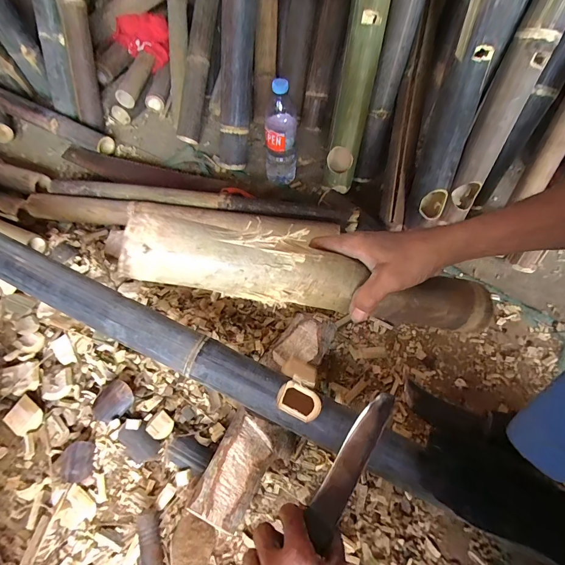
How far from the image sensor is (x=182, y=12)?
87.7 centimetres

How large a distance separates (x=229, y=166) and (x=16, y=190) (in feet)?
1.57

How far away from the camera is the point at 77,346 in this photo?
57.3 cm

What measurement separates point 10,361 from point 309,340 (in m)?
0.49

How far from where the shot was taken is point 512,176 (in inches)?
34.31

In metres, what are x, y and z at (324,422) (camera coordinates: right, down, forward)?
(0.054, 0.182, 0.445)

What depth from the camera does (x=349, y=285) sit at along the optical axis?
1.167 ft

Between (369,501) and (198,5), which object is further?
(198,5)

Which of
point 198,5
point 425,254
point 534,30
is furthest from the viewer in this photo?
point 198,5

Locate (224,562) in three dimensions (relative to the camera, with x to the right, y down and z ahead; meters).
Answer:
(-0.074, 0.359, 0.436)

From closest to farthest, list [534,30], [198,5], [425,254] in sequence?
[425,254]
[534,30]
[198,5]

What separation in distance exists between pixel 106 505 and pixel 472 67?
86.1cm

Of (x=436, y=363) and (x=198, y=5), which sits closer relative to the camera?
(x=436, y=363)

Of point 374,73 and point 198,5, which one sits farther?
point 198,5

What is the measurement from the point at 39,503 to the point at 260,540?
1.098 feet

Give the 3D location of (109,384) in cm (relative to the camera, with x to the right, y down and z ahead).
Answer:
(-26.9, 15.9, 53.1)

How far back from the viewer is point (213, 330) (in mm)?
602

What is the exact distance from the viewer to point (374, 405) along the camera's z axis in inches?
16.27

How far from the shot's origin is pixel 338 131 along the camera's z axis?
720 mm

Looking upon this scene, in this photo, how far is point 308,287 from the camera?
0.35m

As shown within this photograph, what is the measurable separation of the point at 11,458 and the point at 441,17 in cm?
123.8

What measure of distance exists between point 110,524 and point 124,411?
14.1 centimetres

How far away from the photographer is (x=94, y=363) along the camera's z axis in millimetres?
555
